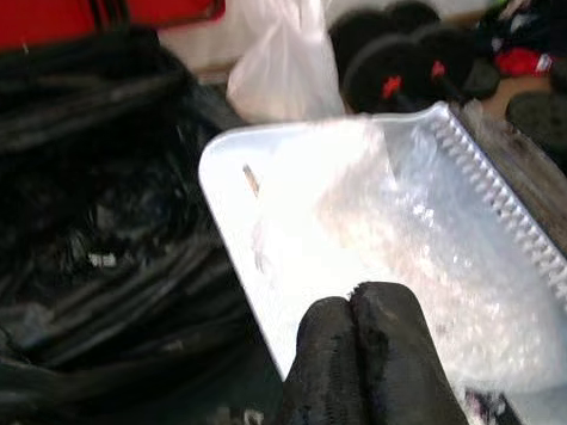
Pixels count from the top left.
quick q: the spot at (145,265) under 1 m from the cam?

yep

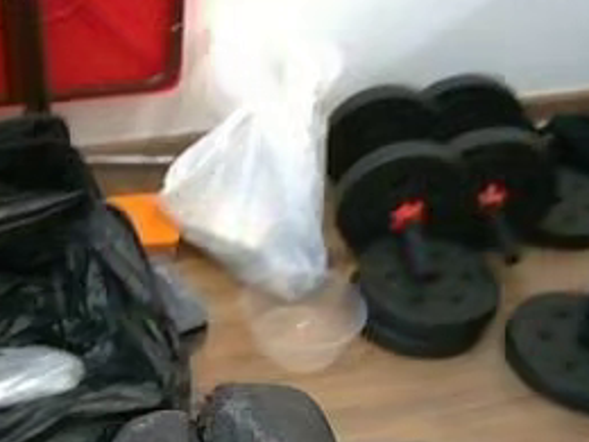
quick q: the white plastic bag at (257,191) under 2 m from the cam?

yep

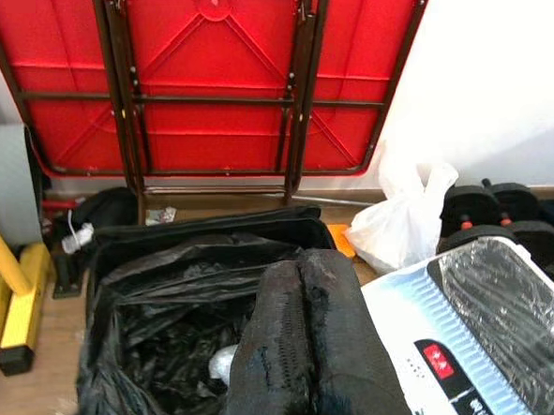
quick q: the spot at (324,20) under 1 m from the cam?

yep

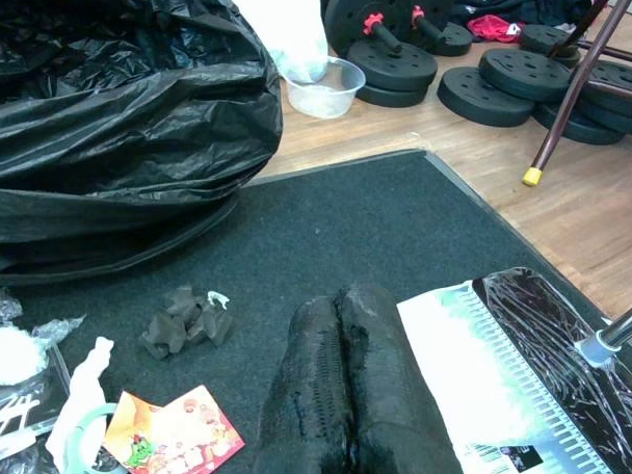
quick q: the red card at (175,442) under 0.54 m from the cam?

yep

